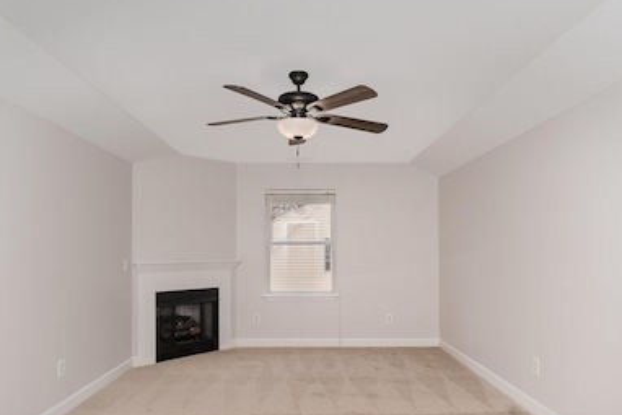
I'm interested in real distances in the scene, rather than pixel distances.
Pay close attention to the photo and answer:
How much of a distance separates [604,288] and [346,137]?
3002 millimetres

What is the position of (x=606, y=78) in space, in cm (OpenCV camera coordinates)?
(171, -73, 315)

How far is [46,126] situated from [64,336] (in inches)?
64.6

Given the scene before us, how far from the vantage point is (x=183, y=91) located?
3.88 meters

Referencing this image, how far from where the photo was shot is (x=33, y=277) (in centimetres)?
360

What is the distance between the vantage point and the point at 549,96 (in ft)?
11.9

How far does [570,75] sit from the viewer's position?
3252 mm

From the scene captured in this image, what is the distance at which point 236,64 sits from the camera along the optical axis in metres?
3.31

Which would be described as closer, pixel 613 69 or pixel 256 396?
pixel 613 69

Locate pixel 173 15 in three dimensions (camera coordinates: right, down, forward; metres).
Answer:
(-0.68, -0.94, 2.66)

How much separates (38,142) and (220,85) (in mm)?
1378

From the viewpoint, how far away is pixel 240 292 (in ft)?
22.4

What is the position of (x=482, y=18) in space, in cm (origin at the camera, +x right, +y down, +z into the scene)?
(85, -93, 273)

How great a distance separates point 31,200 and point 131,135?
57.3 inches

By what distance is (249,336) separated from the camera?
677 centimetres

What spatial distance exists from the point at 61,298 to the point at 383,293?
4.14m

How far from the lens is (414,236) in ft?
23.0

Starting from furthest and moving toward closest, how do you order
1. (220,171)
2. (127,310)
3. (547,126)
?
(220,171), (127,310), (547,126)

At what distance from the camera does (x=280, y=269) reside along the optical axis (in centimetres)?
697

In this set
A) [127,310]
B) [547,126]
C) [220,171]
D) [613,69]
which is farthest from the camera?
[220,171]

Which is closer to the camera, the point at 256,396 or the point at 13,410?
the point at 13,410

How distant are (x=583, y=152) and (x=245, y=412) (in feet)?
10.1

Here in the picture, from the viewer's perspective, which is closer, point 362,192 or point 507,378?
point 507,378
